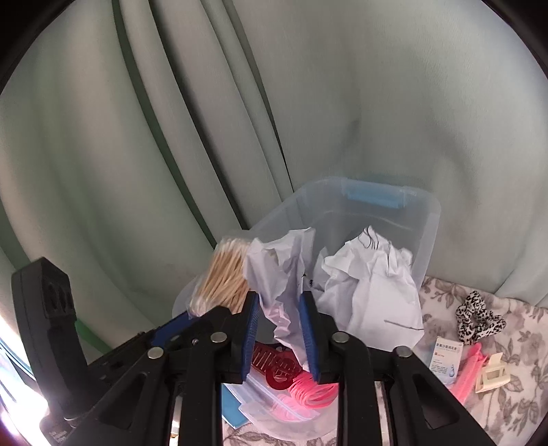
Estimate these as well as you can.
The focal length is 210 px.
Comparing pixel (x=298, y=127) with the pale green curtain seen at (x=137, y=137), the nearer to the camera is the pale green curtain seen at (x=137, y=137).
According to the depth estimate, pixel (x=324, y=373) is 2.5 inches from the camera.
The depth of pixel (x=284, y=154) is 12.1 inches.
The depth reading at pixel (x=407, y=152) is 8.2 inches.
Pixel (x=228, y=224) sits 12.1 inches from the camera.
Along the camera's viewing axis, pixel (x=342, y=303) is 4.4 inches out.
